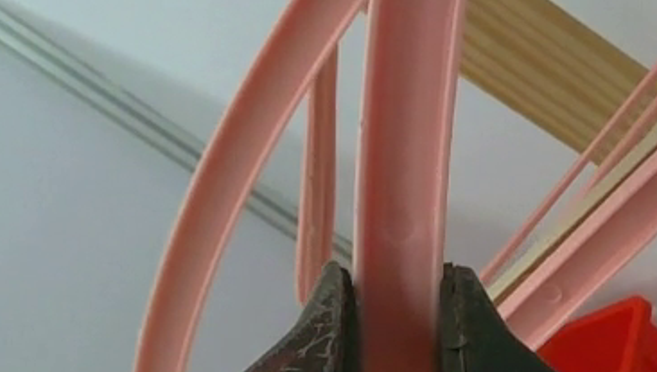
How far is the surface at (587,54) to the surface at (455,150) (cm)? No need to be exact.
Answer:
42cm.
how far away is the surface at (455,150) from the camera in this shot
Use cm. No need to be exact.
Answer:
73cm.
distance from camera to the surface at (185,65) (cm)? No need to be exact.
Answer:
85cm.
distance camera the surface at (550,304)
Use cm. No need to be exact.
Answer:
20cm.
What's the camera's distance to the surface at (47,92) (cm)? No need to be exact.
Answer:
98cm.
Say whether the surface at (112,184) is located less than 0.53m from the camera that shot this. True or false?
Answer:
False.
